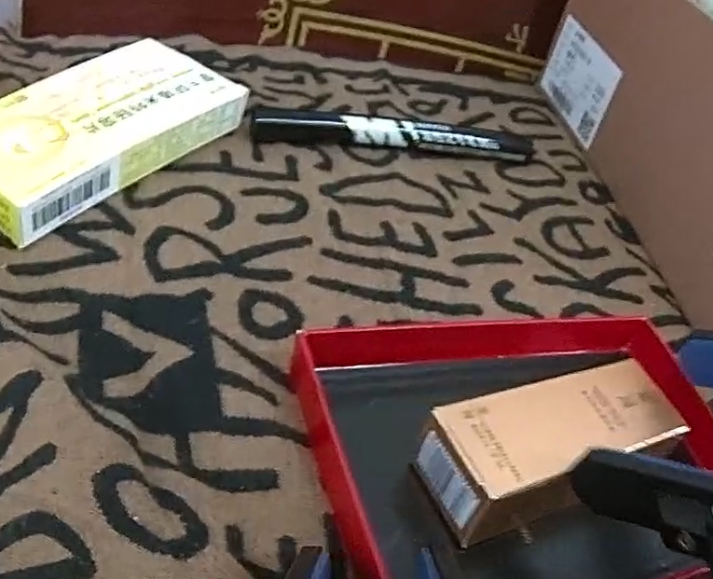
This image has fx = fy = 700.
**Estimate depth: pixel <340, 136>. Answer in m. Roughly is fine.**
0.32 meters

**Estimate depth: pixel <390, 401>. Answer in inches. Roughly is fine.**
8 inches

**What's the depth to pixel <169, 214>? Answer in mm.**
259 millimeters

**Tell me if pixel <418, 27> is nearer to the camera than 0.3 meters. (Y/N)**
N

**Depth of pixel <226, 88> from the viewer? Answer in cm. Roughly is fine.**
29 centimeters

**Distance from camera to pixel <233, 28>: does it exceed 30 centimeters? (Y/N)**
Y

